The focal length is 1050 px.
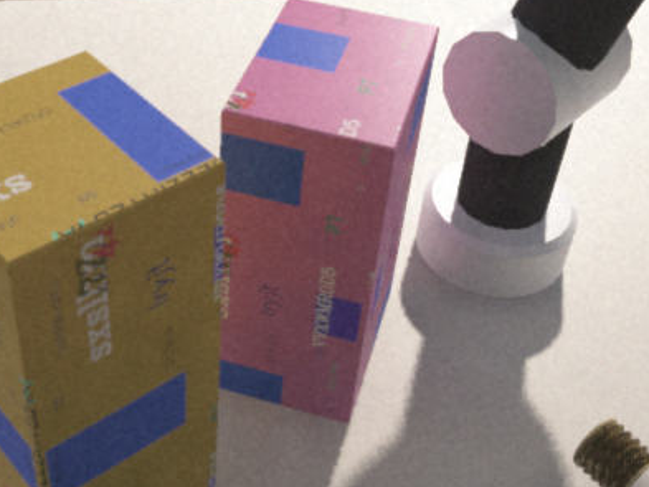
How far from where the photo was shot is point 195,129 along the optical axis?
2.051ft

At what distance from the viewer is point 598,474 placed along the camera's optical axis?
43.7 centimetres

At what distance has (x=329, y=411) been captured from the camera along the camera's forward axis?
0.47m

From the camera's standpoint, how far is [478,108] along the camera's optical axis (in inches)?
19.02

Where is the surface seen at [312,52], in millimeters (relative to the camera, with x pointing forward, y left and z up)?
(410, 5, 75)

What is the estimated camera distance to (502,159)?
50.2 centimetres

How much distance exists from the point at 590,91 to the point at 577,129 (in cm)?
18.8

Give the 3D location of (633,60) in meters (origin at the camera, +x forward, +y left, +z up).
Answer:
(0.722, -0.207, 0.124)

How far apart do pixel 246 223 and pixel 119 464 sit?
110 millimetres

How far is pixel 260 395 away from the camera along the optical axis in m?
0.48

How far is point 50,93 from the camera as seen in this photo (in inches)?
12.29

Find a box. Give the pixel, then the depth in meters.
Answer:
(317, 200), 0.393 meters

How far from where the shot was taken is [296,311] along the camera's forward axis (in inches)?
17.12
